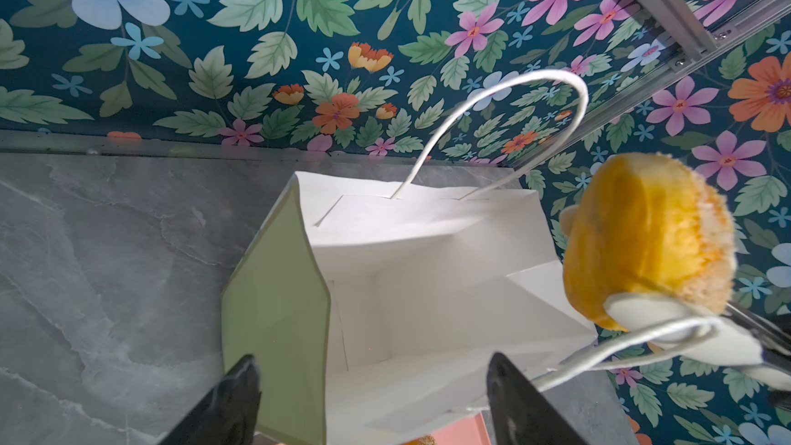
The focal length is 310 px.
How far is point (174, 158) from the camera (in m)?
0.380
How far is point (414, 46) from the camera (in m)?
0.393
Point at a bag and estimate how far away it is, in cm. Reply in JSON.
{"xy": [471, 287], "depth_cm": 30.0}
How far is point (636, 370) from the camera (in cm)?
67.1
